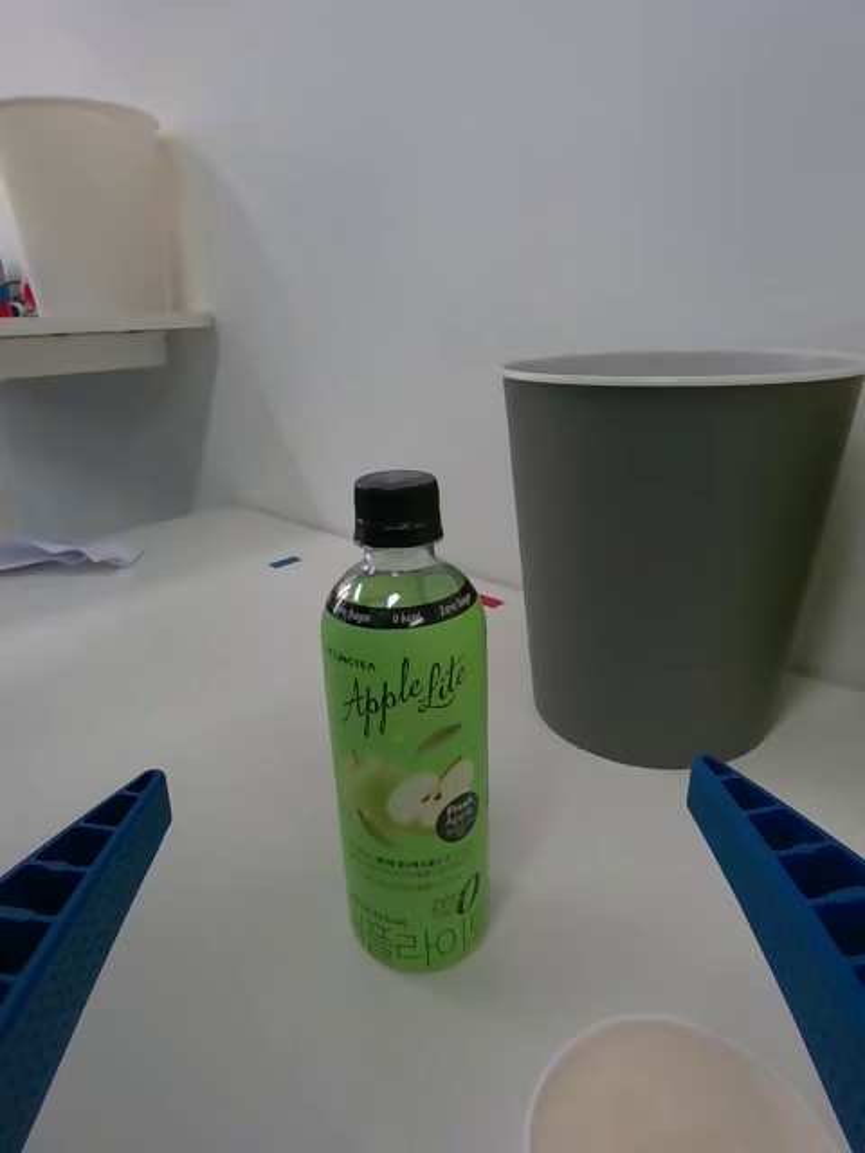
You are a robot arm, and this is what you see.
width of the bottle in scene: 6.1 cm
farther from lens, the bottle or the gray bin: The gray bin
